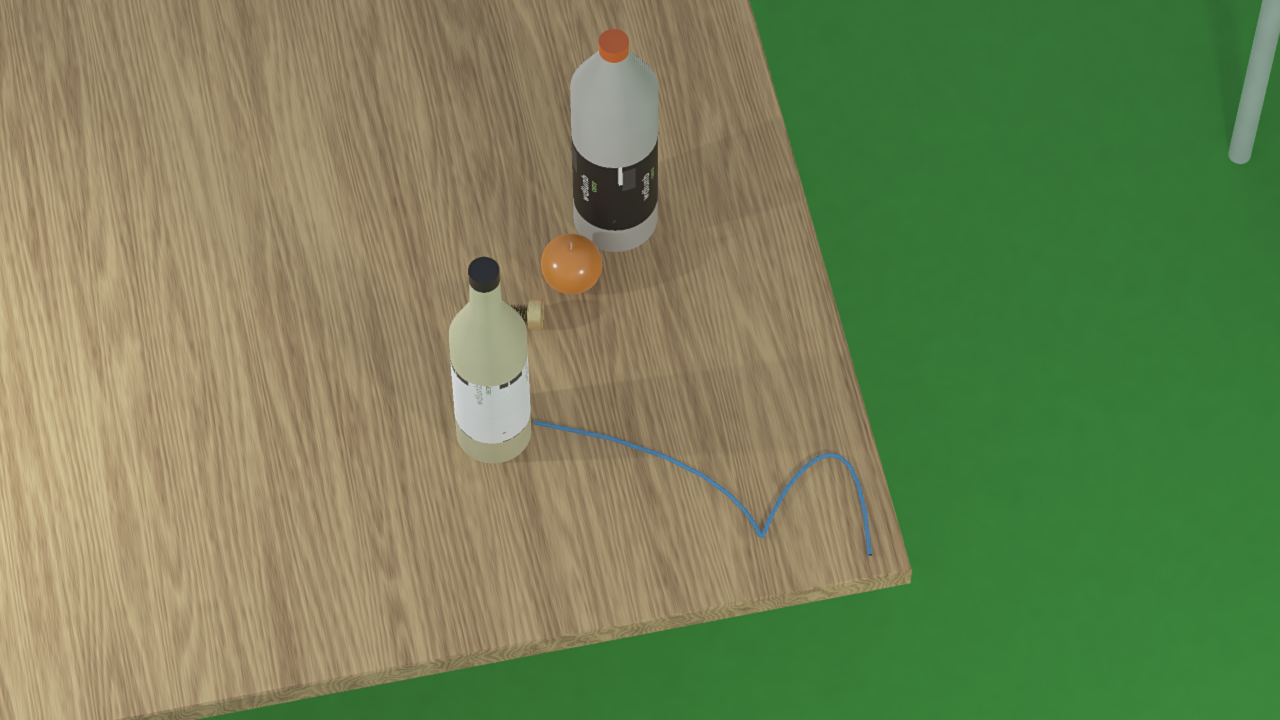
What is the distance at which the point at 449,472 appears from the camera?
3.97m

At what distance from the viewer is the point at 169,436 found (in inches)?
157.21

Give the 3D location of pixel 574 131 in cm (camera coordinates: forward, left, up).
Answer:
(396.9, 6.6, 23.0)

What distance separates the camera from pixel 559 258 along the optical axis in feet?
13.25

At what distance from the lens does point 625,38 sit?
386.9 centimetres

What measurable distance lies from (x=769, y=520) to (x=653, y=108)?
427mm

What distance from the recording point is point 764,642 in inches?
180.60

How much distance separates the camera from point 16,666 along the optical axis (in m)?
3.86

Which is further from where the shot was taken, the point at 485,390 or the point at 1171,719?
the point at 1171,719

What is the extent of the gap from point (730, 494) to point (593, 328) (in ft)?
0.80

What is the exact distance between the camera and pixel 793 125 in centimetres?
496.9

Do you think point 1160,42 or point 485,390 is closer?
point 485,390

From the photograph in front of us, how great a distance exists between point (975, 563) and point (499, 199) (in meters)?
0.84

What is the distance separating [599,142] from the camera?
394.3 cm

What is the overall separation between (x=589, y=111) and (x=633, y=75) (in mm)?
58

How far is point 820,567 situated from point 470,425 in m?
0.38

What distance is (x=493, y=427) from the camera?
3916 mm

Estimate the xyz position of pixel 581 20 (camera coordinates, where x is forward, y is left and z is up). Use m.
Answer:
(4.265, 0.063, 0.367)

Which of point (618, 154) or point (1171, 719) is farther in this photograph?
point (1171, 719)

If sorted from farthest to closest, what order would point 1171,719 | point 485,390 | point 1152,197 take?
point 1152,197 → point 1171,719 → point 485,390

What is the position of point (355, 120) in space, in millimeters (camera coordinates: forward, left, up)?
(4196, 303, 255)

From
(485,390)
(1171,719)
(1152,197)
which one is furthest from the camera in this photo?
(1152,197)

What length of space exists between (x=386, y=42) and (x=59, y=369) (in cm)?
52.2
